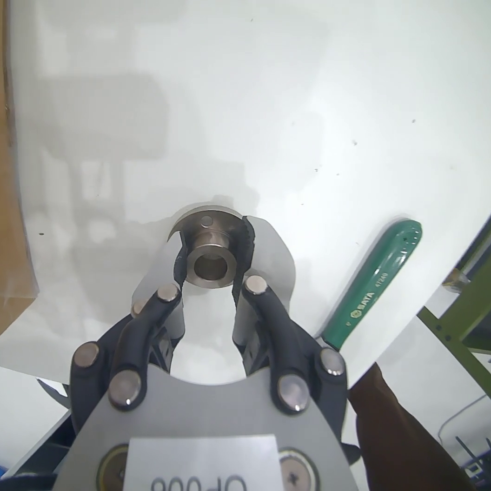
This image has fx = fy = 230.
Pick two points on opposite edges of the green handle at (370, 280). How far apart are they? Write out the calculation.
True size ≈ 2.1 cm
Edges: (358, 272), (383, 290)
Size in the image = √((383 − 358)² + (290 − 272)²) = 31 px
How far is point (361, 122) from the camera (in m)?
0.111
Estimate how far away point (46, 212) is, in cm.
14.5
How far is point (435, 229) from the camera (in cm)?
13.4
